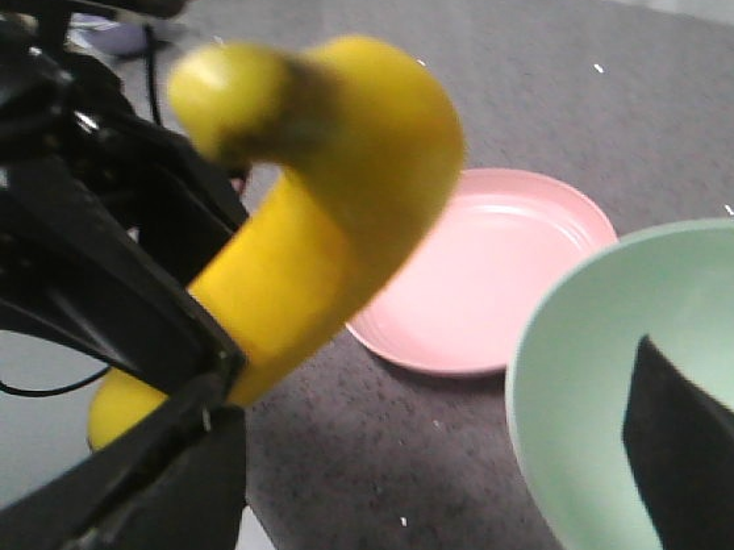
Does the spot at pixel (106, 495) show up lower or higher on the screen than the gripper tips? The spot at pixel (106, 495) is lower in the image.
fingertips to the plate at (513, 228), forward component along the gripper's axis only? About 36.4cm, forward only.
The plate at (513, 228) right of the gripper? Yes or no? yes
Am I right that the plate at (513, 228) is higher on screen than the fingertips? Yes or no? Yes.
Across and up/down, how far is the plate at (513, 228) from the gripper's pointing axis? It's 6.8cm to the right and 9.4cm down.
